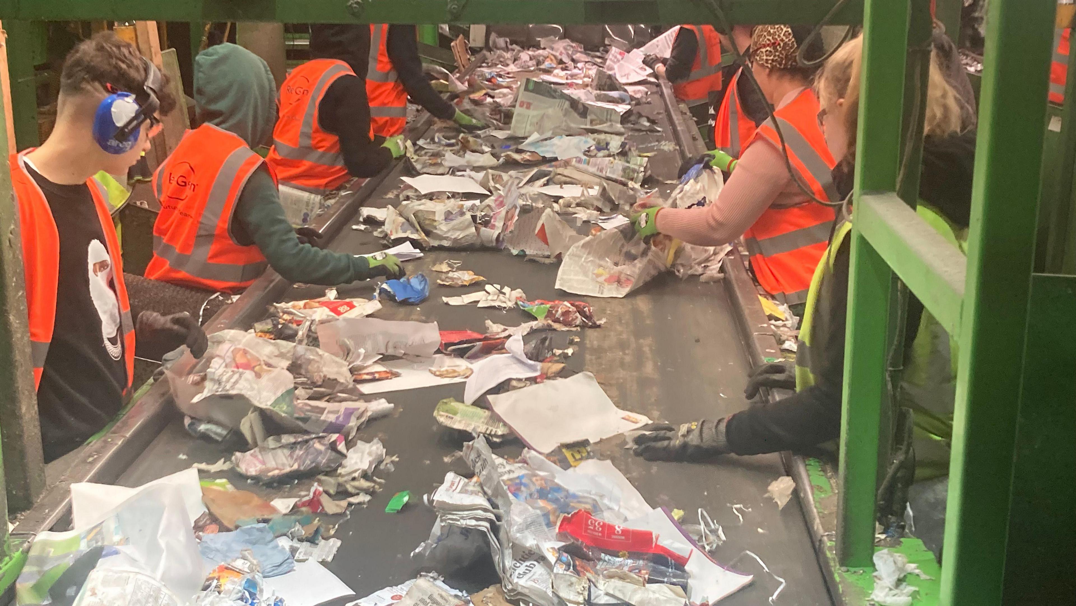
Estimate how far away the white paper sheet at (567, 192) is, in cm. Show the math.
Edges: (535, 190), (599, 190)
Actual span ≈ 25.5 cm
Span in pixels = 599 - 535 = 64 px
Focal length ≈ 950 px
Depth = focal length × actual span / span in pixels = 950 × 25.5 / 64 = 378.5 cm
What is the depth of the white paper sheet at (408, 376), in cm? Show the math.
Edges: (360, 391), (466, 377)
Actual span ≈ 25.7 cm
Span in pixels = √((466 - 360)² + (391 - 377)²) = 107 px
Depth = focal length × actual span / span in pixels = 950 × 25.7 / 107 = 228.2 cm
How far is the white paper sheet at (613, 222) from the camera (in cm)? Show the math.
Edges: (597, 224), (628, 218)
Actual span ≈ 11.6 cm
Span in pixels = √((628 - 597)² + (224 - 218)²) = 32 px
Depth = focal length × actual span / span in pixels = 950 × 11.6 / 32 = 344.4 cm
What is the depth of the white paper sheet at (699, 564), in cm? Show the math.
Edges: (631, 519), (728, 595)
Actual span ≈ 20.7 cm
Span in pixels = √((728 - 631)² + (595 - 519)²) = 123 px
Depth = focal length × actual span / span in pixels = 950 × 20.7 / 123 = 159.9 cm
